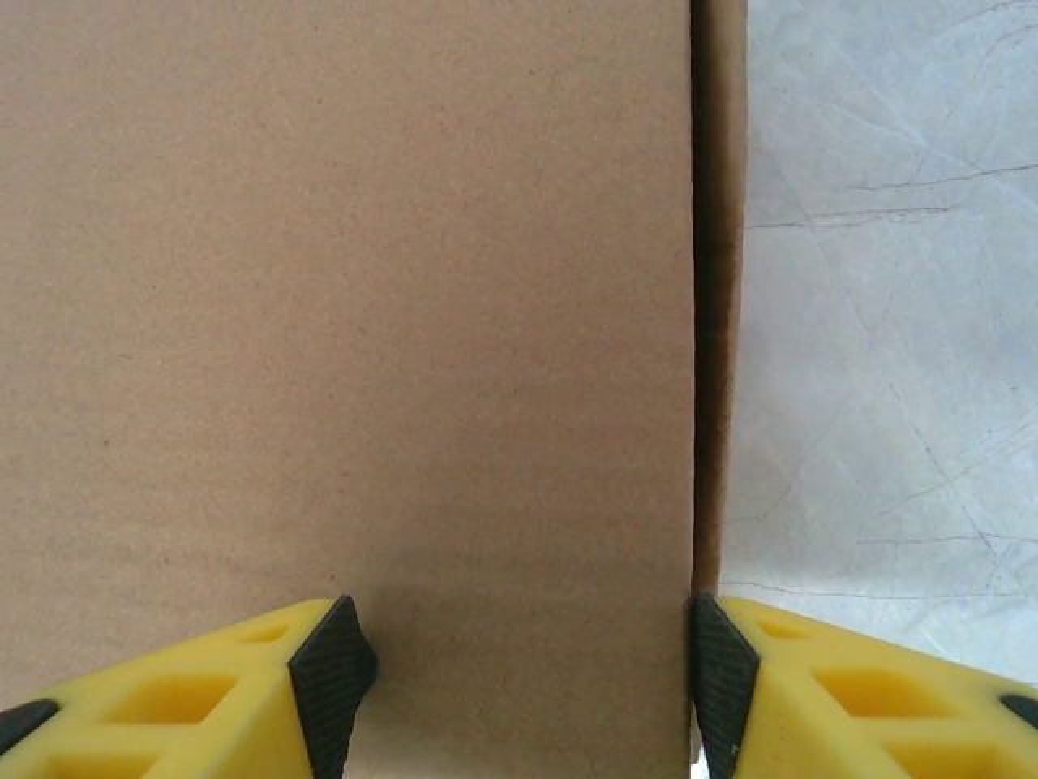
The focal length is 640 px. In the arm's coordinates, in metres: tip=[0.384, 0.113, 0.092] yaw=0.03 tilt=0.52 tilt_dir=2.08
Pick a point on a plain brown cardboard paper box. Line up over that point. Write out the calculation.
Plain brown cardboard paper box: pixel (347, 312)
Spot straight below the gripper: (522, 631)
Error right in the image ≈ -0.028 m
Error up in the image ≈ 0.048 m
Image right, in the arm's axes = (cos(yaw), sin(yaw)) = (cos(0.03), sin(0.03)) = (1.000, 0.030)
Image up, in the arm's axes = (-sin(yaw), cos(yaw)) = (-0.030, 1.000)
Move = error right × image right + error up × image up = -0.028 × (1.000, 0.030) + 0.048 × (-0.030, 1.000) = (-0.029, 0.047) m
Target = tip + move = (0.384, 0.113) + (-0.029, 0.047) = (0.355, 0.160) m
Distance to move = √((-0.029)² + 0.047²) = 0.055 m
Already lined up (within 0.02 m)? 0.055 ≥ 0.02, so no
